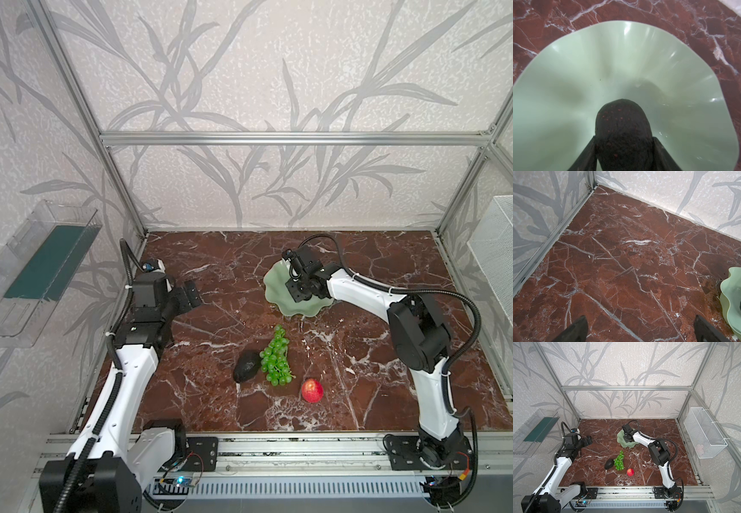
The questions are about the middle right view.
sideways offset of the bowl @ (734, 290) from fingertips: 12.1 inches right.
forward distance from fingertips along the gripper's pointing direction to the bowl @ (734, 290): 8.3 inches.
